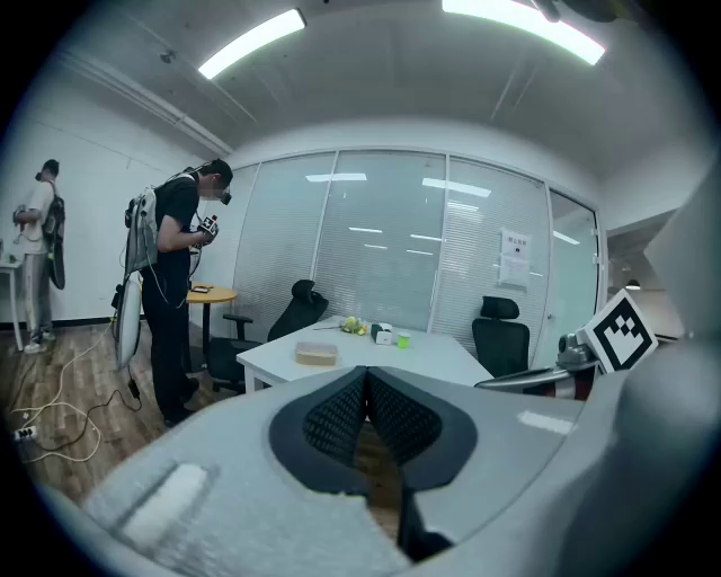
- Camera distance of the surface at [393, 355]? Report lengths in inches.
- 30.6 inches
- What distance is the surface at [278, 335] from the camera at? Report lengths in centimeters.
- 122.2 centimeters
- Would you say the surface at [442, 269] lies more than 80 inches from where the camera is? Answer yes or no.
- no
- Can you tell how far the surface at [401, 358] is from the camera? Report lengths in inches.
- 29.4 inches
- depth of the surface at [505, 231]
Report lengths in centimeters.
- 117.2 centimeters
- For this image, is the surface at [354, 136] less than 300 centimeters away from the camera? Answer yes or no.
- yes
